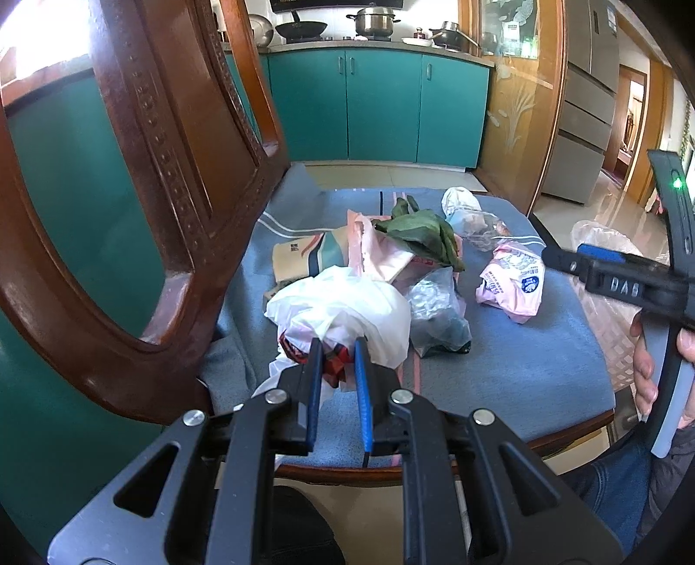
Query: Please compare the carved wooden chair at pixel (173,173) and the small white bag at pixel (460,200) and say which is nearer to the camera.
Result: the carved wooden chair
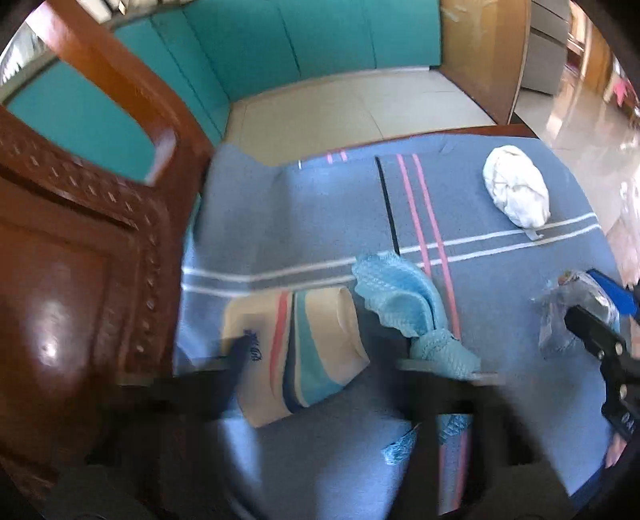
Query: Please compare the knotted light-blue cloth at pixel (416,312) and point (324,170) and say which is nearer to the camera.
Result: the knotted light-blue cloth at pixel (416,312)
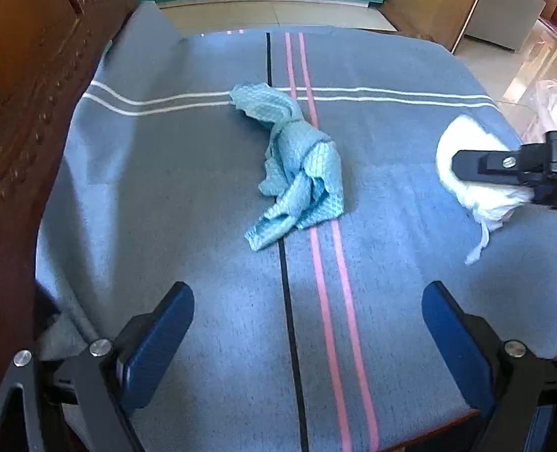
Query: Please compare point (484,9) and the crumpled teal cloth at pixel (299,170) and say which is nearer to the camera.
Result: the crumpled teal cloth at pixel (299,170)
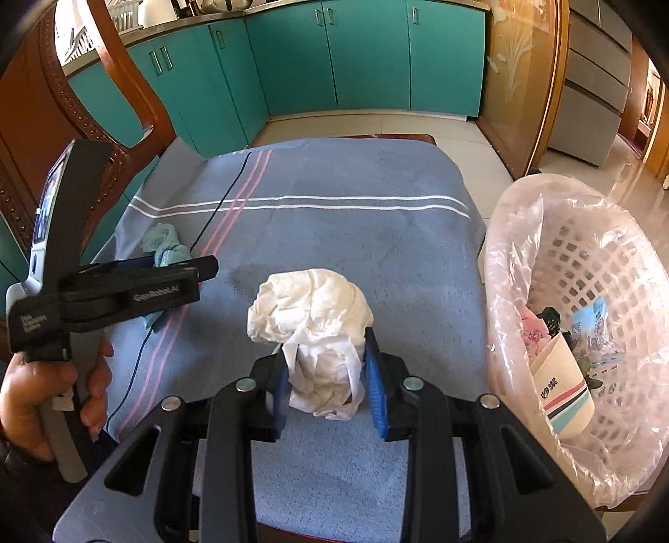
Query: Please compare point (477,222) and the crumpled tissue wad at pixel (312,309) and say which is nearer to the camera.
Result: the crumpled tissue wad at pixel (312,309)
